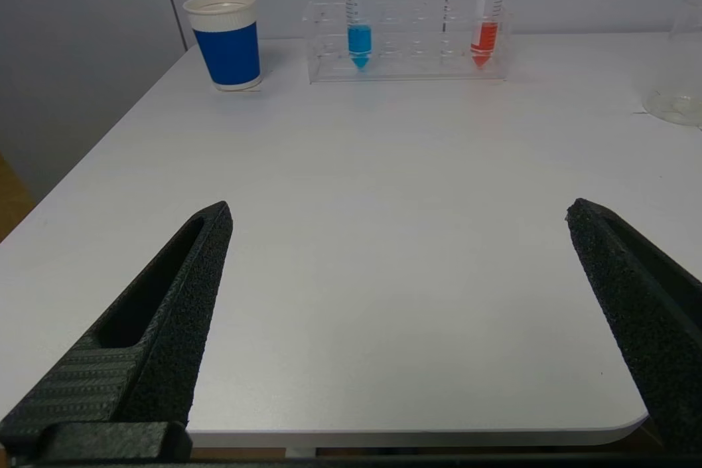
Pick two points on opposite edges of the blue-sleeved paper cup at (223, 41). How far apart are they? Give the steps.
True span ≈ 6.3 cm
Opposite edges: (198, 44), (257, 39)
Span in pixels = √((257 − 198)² + (44 − 39)²) = 59 px
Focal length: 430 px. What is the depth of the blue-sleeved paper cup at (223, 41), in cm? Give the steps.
Distance from the camera = focal length × true span ÷ span in pixels = 430 × 6.3 ÷ 59 = 45.9 cm
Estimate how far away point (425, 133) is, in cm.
42.2
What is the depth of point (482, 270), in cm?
28.3
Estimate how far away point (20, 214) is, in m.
1.532
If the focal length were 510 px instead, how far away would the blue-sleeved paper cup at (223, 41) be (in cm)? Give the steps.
Distance from the camera = focal length × true span ÷ span in pixels = 510 × 6.3 ÷ 59 = 54.5 cm
